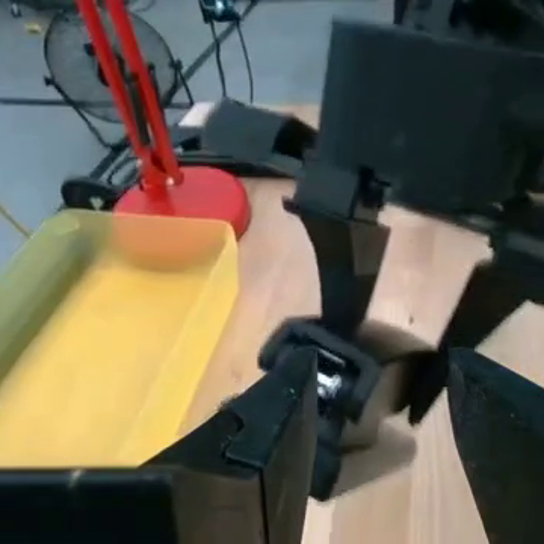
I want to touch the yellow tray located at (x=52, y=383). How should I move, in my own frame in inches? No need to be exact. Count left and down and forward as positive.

(10, 7, 10)

